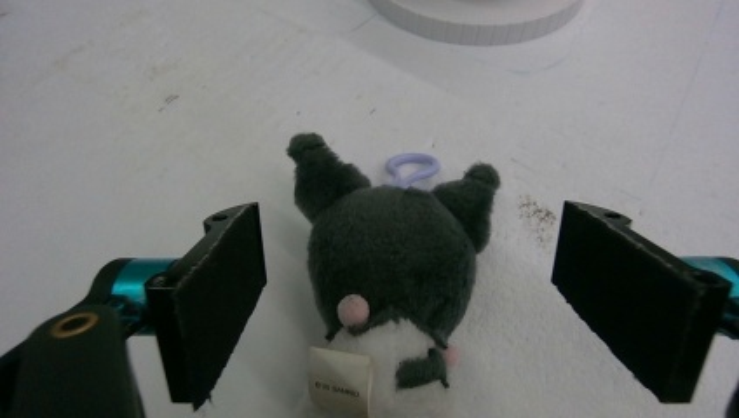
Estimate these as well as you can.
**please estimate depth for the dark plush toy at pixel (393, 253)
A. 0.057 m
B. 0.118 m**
B

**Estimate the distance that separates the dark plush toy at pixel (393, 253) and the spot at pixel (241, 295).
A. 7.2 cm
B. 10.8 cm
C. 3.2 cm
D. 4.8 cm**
D

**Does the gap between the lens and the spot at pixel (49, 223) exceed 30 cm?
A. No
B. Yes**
A

